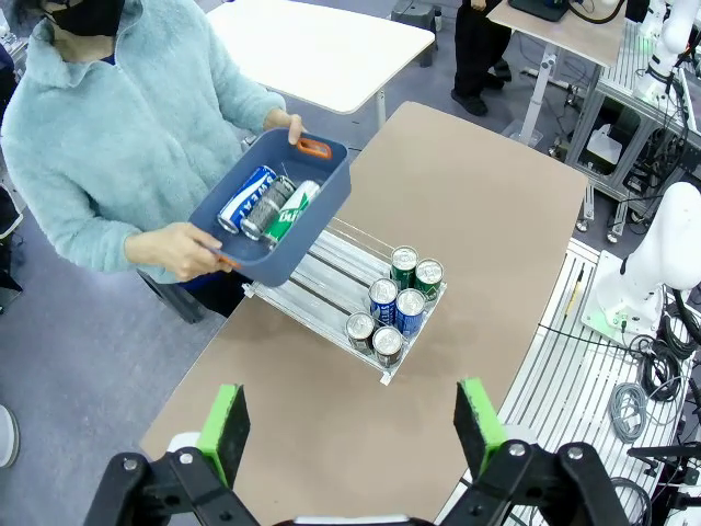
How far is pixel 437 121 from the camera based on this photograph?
108.4 centimetres

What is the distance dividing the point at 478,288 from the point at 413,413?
0.306m

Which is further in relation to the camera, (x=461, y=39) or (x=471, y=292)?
(x=461, y=39)

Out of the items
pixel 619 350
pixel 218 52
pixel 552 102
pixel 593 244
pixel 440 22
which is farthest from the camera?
pixel 440 22

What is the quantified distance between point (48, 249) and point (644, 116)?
11.766 ft

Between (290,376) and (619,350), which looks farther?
(619,350)

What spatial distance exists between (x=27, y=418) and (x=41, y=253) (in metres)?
1.155

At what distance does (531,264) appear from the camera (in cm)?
85.4

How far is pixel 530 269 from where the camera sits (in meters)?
0.849

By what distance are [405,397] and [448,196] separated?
49.9cm

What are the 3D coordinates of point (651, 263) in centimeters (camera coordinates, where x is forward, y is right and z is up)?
(67.8, 64.3, 0.4)

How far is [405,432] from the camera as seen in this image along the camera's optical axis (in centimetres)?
71.5

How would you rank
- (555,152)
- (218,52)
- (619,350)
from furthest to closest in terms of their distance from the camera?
(555,152) > (619,350) > (218,52)

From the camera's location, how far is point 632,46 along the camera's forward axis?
60.63 inches

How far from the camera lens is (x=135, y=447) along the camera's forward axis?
5.039ft

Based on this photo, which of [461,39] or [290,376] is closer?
[290,376]

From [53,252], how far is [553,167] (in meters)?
2.854

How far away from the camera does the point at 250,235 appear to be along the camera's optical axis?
680 millimetres

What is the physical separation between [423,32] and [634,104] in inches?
39.81

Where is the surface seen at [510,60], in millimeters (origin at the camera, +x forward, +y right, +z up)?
(2659, 1252, 1623)

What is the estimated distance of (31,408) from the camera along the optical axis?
1618 mm

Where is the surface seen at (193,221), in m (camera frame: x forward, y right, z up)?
(0.656, -0.283, 0.077)

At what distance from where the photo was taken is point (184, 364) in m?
1.728
